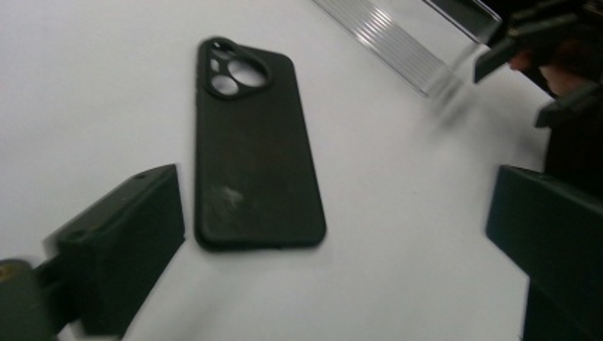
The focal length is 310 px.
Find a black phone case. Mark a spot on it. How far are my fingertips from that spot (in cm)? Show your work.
Where the fingertips would meet: pixel (327, 191), depth ≈ 11.4 cm
Black phone case: pixel (258, 205), depth ≈ 18.0 cm
Forward = object depth - fingertip depth = 18.0 - 11.4 = 6.6 cm
Right of the fingertips ≈ -3.5 cm
Down from the fingertips ≈ 1.3 cm
Total distance = sqrt(forward^2 + right^2 + down^2) = sqrt(6.6^2 + (-3.5)^2 + 1.3^2) = 7.6 cm
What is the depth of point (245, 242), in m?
0.168
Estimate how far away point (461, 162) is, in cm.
29.3
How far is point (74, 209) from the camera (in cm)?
15.1
